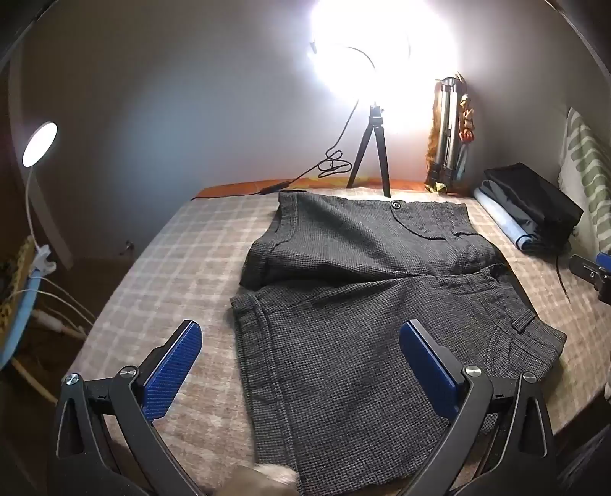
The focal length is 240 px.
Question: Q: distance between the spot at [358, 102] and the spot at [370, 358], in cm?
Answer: 52.2 cm

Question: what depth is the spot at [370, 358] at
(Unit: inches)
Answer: 7.8 in

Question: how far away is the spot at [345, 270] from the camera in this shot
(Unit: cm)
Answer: 26.7 cm

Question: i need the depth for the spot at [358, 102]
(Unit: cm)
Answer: 45.3 cm

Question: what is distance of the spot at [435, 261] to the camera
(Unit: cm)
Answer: 28.2 cm

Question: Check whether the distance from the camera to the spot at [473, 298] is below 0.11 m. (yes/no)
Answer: No

